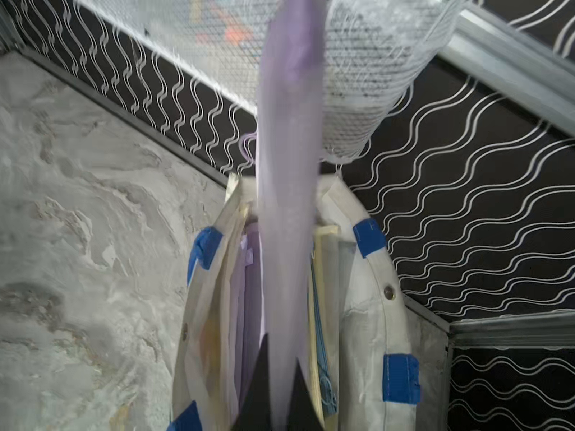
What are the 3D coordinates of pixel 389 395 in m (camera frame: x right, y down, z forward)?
(0.097, 0.160, 0.236)

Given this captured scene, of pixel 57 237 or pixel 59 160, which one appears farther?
pixel 59 160

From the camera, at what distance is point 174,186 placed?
0.485 metres

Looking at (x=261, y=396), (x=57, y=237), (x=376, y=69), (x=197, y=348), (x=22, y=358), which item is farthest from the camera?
(x=57, y=237)

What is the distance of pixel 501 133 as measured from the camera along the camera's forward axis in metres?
0.266

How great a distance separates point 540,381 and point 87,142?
35.33 inches

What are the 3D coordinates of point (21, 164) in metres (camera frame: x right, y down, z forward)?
(-0.485, -0.086, 0.417)

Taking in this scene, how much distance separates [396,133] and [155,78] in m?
0.437

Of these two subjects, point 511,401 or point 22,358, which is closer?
point 22,358

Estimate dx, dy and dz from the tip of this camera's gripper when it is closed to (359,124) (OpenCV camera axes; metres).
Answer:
(0.061, -0.118, 0.100)

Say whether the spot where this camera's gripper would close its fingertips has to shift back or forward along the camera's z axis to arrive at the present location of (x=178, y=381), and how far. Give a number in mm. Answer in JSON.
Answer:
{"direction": "forward", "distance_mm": 94}

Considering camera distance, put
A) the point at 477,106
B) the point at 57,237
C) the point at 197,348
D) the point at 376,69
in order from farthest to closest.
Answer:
1. the point at 57,237
2. the point at 477,106
3. the point at 197,348
4. the point at 376,69

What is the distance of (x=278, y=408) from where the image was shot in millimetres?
66

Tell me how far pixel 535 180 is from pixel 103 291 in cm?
60.3

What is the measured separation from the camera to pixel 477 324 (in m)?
0.508

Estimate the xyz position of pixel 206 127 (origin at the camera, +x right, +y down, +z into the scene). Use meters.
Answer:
(-0.163, -0.165, 0.475)

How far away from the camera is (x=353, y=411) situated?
0.882ft

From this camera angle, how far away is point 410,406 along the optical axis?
8.62 inches

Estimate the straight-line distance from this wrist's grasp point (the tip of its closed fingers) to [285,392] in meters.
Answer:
0.031

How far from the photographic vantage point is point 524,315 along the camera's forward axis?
0.436 metres

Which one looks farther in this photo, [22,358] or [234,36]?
[22,358]

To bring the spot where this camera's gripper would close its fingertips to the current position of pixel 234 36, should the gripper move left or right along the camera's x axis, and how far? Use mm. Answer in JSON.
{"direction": "left", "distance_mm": 37}

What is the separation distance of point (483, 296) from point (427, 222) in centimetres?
19.1

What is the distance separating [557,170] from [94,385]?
24.45 inches

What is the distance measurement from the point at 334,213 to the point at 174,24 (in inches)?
9.99

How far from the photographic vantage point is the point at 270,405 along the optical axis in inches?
2.57

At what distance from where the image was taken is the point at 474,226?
0.362 meters
